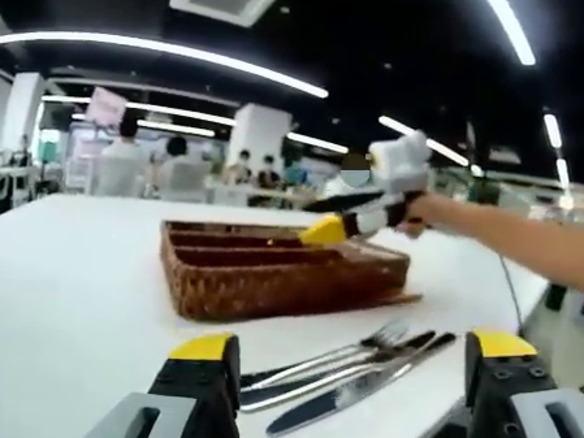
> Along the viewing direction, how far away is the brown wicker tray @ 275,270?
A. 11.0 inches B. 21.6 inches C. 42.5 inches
A
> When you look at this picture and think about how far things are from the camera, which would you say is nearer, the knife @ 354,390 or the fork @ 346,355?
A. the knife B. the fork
A
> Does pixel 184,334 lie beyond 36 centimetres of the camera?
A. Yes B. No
B
